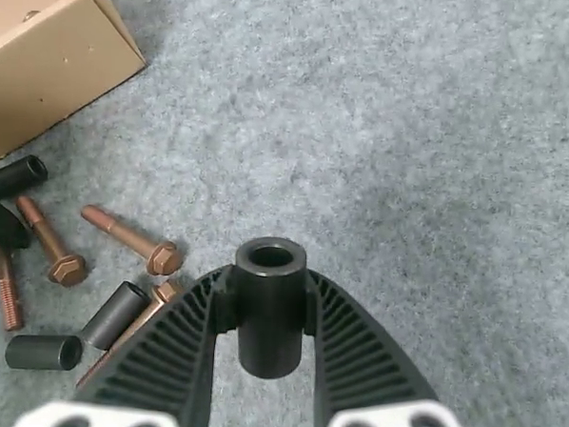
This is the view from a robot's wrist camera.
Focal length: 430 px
> Give me the range from the camera to the black sleeve seen at [268, 336].
A: 0.213 metres
B: 0.040 metres
C: 0.122 metres
D: 0.070 metres
C
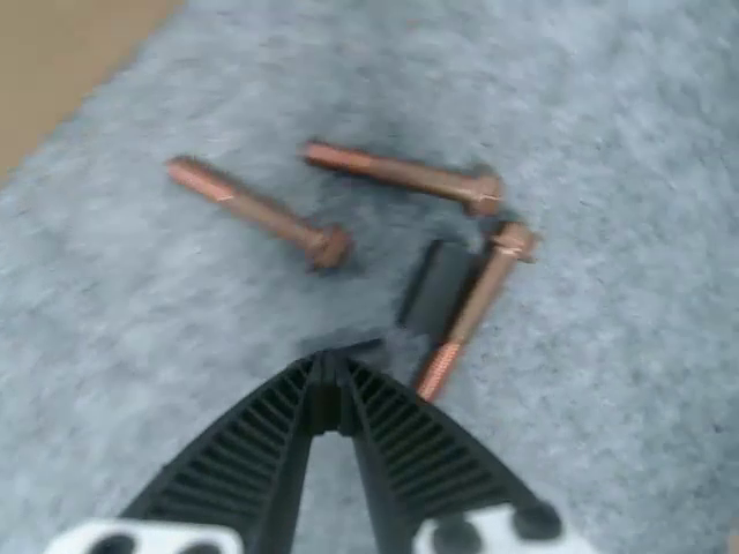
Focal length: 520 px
> Give me the range from the camera to the bolts seen at [256, 212].
A: 0.191 metres
B: 0.321 metres
C: 0.539 metres
D: 0.906 metres
A
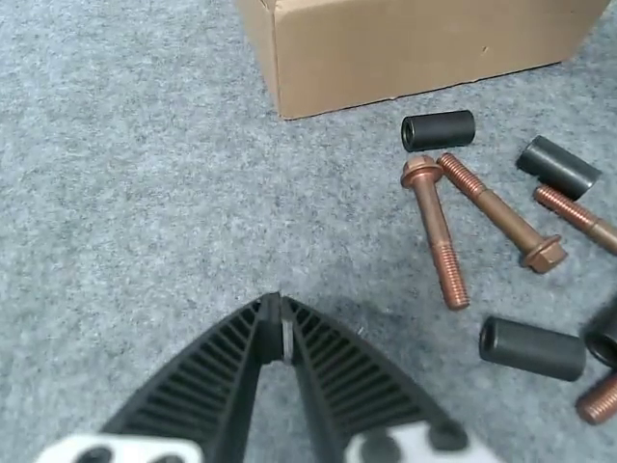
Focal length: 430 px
> Give me the range from the camera to pixel [85, 359].
A: 0.284 metres
B: 0.178 metres
B
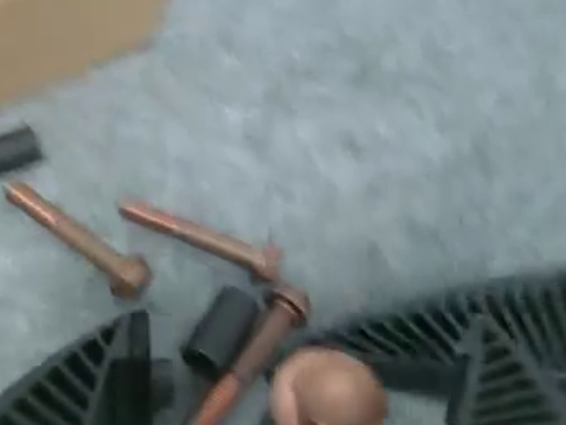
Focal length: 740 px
> Give me the range from the camera to the copper bolt seen at [326, 407].
A: 0.237 metres
B: 0.127 metres
C: 0.442 metres
D: 0.068 metres
B
